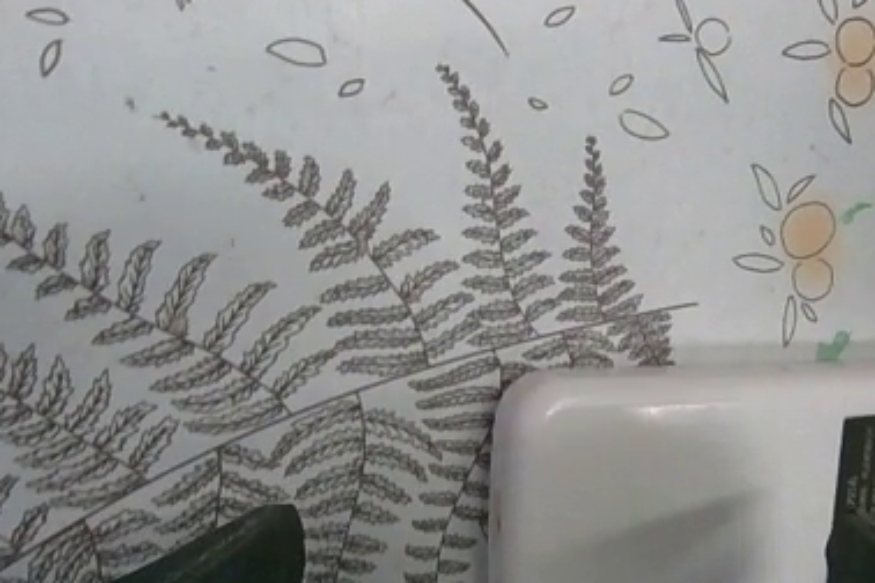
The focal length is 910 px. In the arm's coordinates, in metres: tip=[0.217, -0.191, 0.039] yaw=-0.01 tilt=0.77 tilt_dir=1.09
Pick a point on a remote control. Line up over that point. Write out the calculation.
Remote control: pixel (663, 517)
Where the gripper would land: (555, 523)
Error right in the picture ≈ 0.020 m
Error up in the picture ≈ -0.001 m
Picture right, in the arm's axes = (cos(yaw), sin(yaw)) = (cos(-0.01), sin(-0.01)) = (1.000, -0.010)
Picture up, in the arm's axes = (-sin(yaw), cos(yaw)) = (0.010, 1.000)
Move = error right * picture right + error up * picture up = 0.020 * (1.000, -0.010) + (-0.001) * (0.010, 1.000) = (0.020, -0.001) m
Goal = tip + move = (0.217, -0.191) + (0.020, -0.001) = (0.237, -0.192) m
Distance to move = sqrt(0.020^2 + (-0.001)^2) = 0.02002 m
Lined up before the move (within 0.02 m)? 0.02002 >= 0.02, so no
